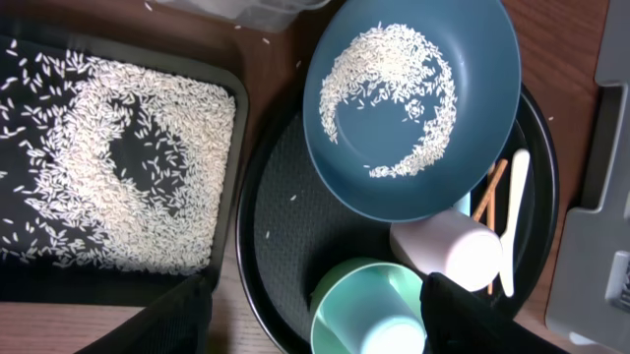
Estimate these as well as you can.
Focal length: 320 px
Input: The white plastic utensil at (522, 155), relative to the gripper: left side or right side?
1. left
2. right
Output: 2
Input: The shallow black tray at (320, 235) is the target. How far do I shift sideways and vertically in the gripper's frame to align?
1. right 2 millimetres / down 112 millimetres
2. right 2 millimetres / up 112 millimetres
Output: 1
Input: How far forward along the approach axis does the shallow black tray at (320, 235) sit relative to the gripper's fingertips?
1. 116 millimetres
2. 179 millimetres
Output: 2
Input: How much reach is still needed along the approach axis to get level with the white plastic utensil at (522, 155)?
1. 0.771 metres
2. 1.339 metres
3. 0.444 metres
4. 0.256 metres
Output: 4
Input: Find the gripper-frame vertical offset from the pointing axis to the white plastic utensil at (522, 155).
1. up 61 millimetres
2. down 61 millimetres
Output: 2
